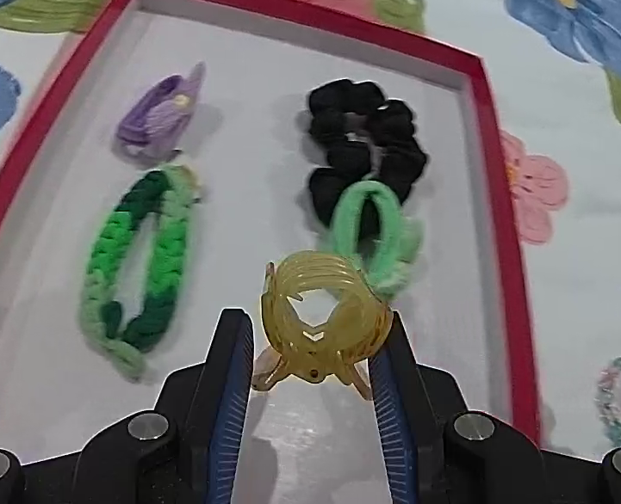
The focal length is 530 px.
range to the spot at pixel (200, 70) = 0.236 m
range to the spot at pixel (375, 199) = 0.223 m
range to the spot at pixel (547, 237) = 0.277 m
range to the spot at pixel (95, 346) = 0.180 m
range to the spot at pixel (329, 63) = 0.293 m
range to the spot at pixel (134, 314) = 0.191 m
